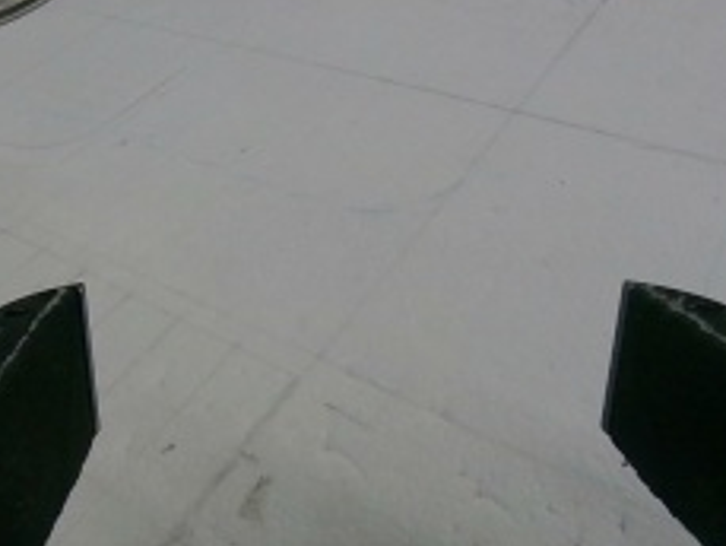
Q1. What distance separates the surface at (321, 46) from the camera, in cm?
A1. 29.2cm

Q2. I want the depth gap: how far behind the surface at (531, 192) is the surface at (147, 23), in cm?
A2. 10.0cm

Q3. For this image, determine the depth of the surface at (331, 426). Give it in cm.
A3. 15.9cm

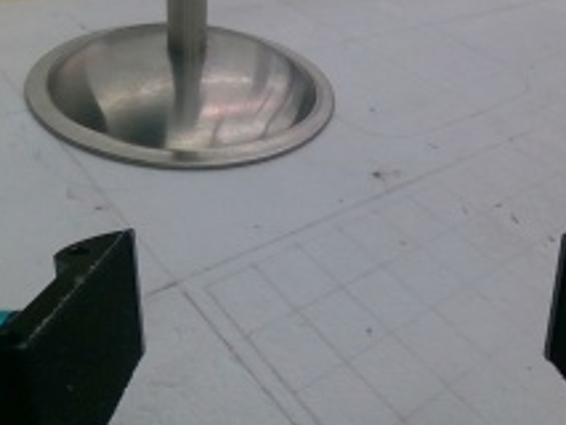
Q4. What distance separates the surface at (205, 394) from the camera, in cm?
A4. 15.8cm

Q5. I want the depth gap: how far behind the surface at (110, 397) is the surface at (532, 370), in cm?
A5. 9.0cm

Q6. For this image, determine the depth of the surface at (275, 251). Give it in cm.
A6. 20.8cm

